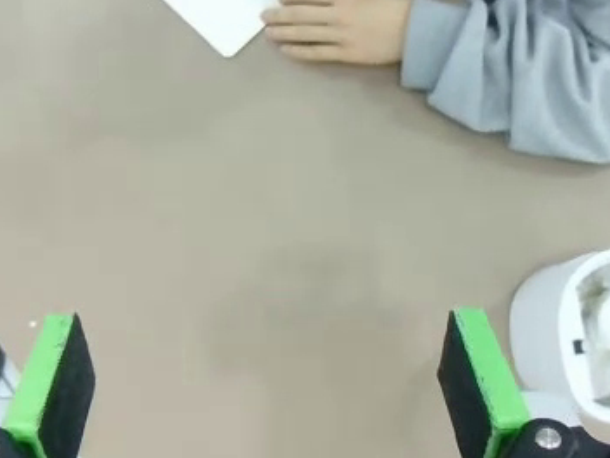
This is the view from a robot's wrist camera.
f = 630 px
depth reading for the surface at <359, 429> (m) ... 0.554
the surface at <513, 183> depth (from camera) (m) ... 0.579
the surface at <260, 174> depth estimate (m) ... 0.590
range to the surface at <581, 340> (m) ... 0.431
